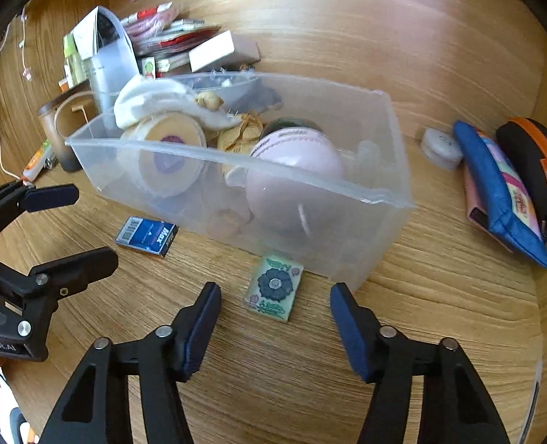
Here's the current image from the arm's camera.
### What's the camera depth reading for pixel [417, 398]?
3.1 inches.

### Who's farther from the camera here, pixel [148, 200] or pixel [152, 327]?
Pixel [148, 200].

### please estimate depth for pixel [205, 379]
3.7 inches.

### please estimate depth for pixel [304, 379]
3.7 inches.

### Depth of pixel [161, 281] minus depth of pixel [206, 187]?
0.9 inches.

